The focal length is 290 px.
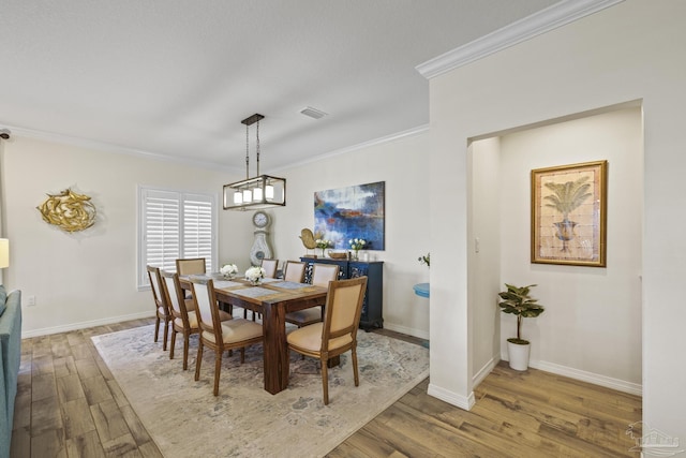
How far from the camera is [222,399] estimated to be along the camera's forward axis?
2369 millimetres

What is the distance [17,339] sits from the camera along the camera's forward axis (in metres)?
2.22

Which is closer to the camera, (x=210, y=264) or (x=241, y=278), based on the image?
(x=241, y=278)

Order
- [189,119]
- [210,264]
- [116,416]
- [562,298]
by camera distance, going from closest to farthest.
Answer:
[116,416] → [562,298] → [189,119] → [210,264]

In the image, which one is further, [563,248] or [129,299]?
[129,299]

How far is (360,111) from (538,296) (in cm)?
265

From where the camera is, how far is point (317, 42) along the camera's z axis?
6.86 feet

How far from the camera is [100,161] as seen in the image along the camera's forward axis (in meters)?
4.42

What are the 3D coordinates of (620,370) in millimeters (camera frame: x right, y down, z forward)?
(2330, 1190, 2471)

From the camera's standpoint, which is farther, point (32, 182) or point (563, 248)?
point (32, 182)

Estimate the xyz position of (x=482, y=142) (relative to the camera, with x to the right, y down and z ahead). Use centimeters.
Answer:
(128, -79, 269)

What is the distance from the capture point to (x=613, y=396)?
2.37m

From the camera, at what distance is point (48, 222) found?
4000 millimetres

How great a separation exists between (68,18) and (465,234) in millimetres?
3005

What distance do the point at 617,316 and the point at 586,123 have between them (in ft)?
5.56

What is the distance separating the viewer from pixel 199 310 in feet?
8.72

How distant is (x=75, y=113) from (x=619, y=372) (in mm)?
5922

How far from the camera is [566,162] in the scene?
2752 millimetres

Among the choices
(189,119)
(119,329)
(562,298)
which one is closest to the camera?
(562,298)

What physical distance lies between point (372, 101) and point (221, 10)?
1622 mm

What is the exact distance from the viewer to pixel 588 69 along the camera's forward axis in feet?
5.78

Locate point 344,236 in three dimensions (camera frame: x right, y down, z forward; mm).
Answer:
(25, 119, 4660)

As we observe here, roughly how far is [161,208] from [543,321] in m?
5.62
